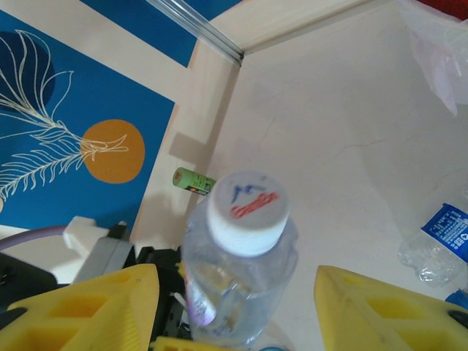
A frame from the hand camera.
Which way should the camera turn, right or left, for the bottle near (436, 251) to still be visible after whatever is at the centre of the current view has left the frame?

Right.

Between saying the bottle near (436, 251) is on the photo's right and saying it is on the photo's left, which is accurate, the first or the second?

The first.

